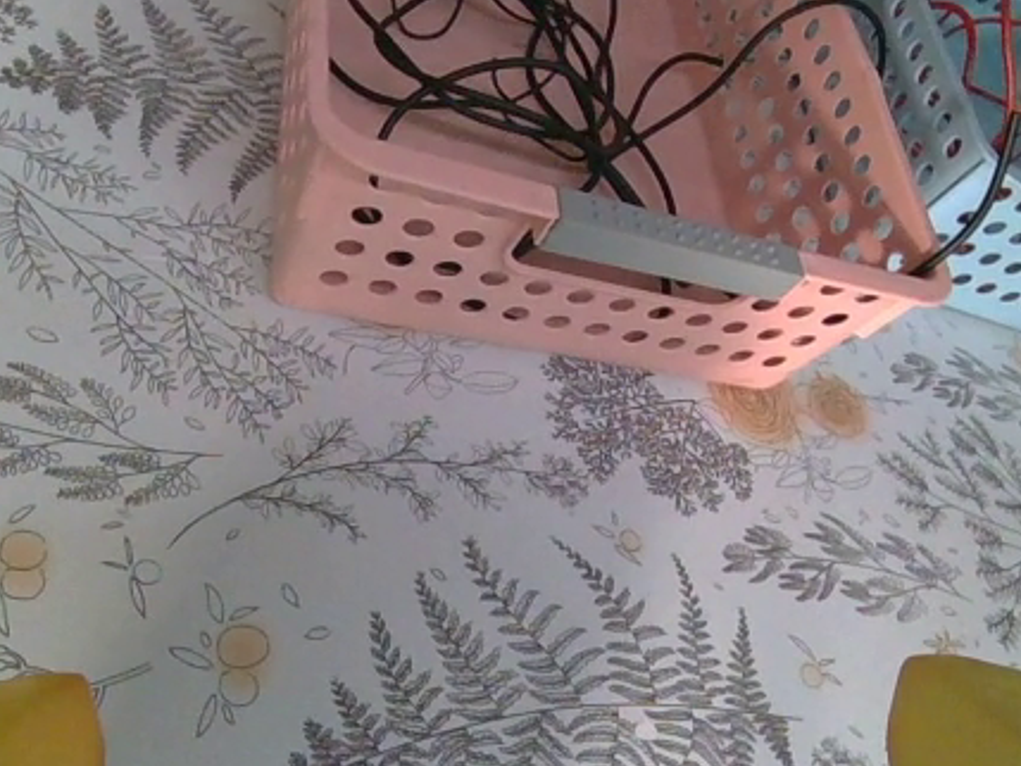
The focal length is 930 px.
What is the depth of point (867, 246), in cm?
32.1
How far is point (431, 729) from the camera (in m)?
0.240
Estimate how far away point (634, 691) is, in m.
0.268
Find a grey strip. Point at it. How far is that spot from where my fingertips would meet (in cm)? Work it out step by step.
Where the fingertips would meet: at (494, 711), depth ~ 9.4 cm
Grey strip: at (660, 246), depth ~ 24.4 cm
Forward = object depth - fingertip depth = 24.4 - 9.4 = 15.0 cm
Right of the fingertips ~ 4.6 cm
Down from the fingertips ~ -6.8 cm
Straight-line distance = sqrt(forward**2 + right**2 + down**2) = sqrt(15.0**2 + 4.6**2 + (-6.8)**2) = 17.1 cm
